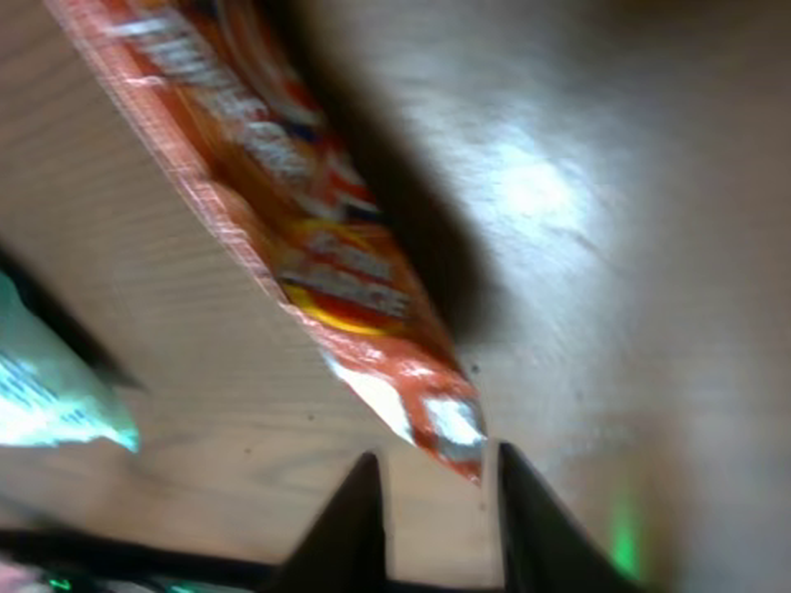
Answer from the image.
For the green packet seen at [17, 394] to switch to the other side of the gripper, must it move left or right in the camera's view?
right
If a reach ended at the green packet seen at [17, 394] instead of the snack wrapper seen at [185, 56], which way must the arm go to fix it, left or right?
right
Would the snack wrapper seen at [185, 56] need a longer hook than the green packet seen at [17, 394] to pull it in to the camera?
no
